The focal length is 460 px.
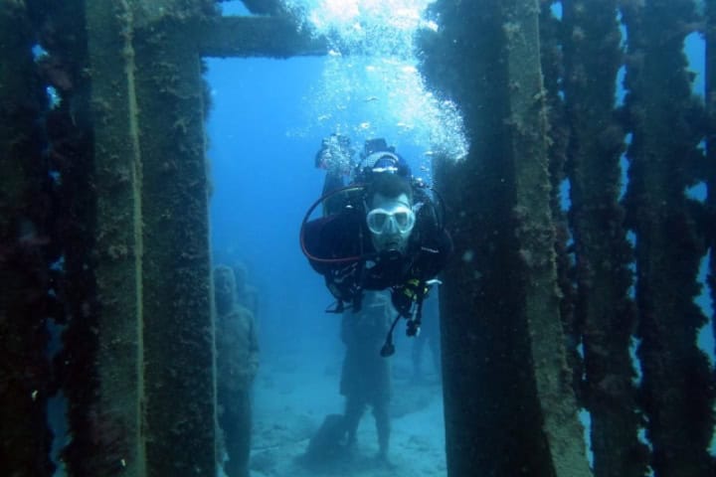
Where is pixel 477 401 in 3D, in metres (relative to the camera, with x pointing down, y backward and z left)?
(1.19, -3.36, -0.87)

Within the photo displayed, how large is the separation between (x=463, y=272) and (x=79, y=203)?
2.71 m

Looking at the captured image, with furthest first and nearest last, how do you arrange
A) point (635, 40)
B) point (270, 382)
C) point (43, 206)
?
point (270, 382) > point (635, 40) > point (43, 206)

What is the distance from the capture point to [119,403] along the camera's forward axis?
2834 mm

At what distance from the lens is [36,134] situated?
3023mm

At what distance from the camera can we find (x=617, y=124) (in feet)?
11.2

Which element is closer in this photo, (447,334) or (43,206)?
(43,206)

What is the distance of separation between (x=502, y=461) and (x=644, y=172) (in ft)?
7.75

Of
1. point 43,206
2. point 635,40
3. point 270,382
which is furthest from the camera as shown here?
point 270,382

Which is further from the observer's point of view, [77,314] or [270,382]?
[270,382]

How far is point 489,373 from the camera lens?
3295 millimetres

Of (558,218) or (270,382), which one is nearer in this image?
(558,218)

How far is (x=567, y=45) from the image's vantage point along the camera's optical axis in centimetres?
349

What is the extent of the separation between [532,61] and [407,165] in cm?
125

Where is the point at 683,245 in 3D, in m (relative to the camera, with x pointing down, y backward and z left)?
(0.05, -3.40, -2.40)

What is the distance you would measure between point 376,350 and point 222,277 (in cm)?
411

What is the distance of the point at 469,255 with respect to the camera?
11.4 feet

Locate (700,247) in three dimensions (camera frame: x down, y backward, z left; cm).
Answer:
(7, -340, -252)

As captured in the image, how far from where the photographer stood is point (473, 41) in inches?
134

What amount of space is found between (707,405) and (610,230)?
4.83 feet

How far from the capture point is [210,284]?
317cm

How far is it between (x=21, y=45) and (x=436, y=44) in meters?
2.87

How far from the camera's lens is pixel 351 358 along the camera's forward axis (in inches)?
396
